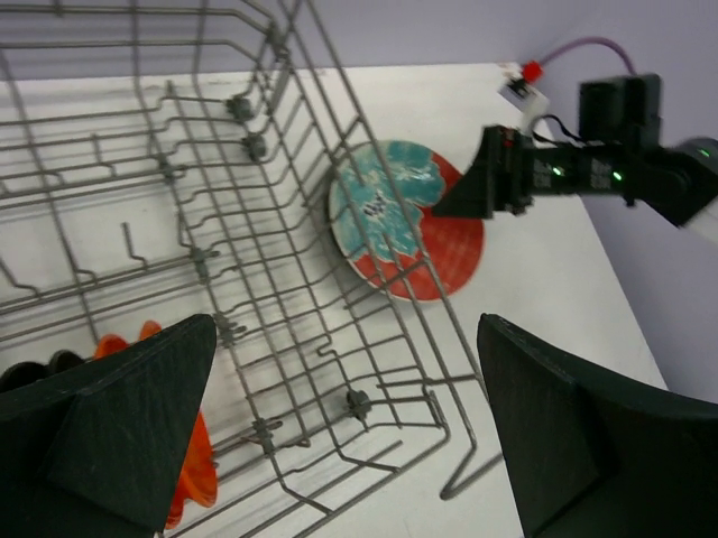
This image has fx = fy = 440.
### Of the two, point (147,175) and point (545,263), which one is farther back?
Point (545,263)

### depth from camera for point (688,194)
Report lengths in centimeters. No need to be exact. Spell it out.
Thirty-nine centimetres

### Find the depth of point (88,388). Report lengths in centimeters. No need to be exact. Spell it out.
Eight centimetres

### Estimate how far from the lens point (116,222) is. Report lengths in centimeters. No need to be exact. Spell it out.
Forty-five centimetres

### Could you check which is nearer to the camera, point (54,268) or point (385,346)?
Point (54,268)

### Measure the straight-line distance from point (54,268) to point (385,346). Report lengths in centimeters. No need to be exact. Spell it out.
Thirty-six centimetres

